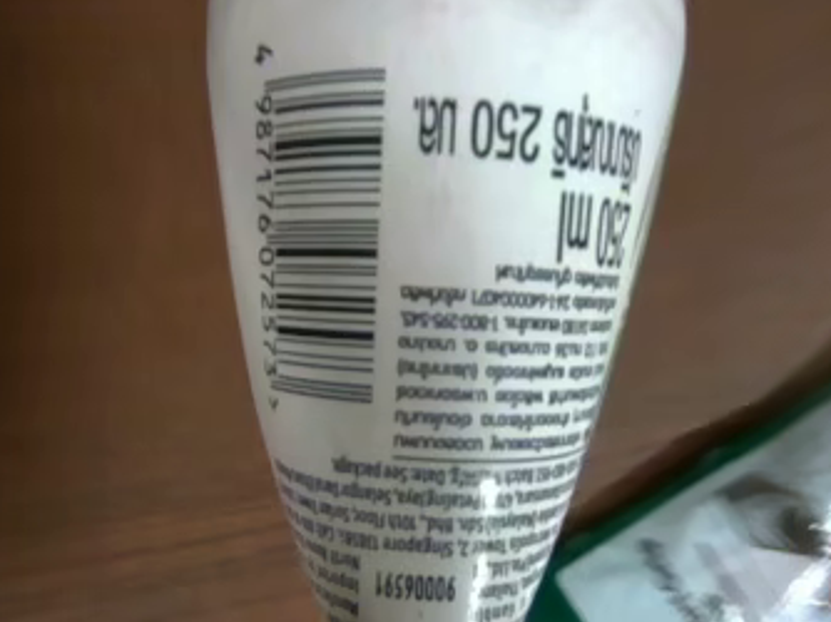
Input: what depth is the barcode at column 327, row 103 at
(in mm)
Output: I'd estimate 65 mm.
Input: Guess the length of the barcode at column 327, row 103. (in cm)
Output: It's 2.7 cm long.
